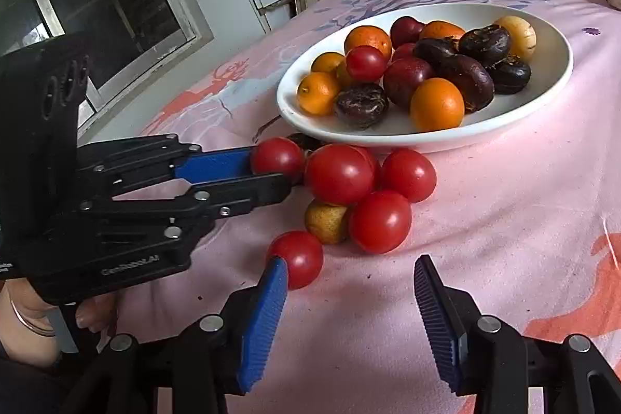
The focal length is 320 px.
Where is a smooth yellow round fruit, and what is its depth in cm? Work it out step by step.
Location: (325, 221)
Edges: (304, 218), (346, 228)
Size in the image = √((346 − 304)² + (228 − 218)²) = 43 px
Actual size ≈ 2.2 cm
Depth = focal length × actual size ÷ size in the image = 320 × 2.2 ÷ 43 = 16.4 cm
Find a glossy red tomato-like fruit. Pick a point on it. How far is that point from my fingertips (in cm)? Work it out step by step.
Where the fingertips would meet: pixel (354, 270), depth ≈ 12.9 cm
Glossy red tomato-like fruit: pixel (302, 251), depth ≈ 14.8 cm
Forward = object depth − fingertip depth = 14.8 − 12.9 = 1.9 cm
Right of the fingertips ≈ -2.5 cm
Down from the fingertips ≈ -0.4 cm
Straight-line distance = √(forward² + right² + down²) = √(1.9² + (-2.5)² + (-0.4)²) = 3.2 cm
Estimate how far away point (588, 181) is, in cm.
14.6
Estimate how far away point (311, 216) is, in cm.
16.1
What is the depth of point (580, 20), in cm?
29.8
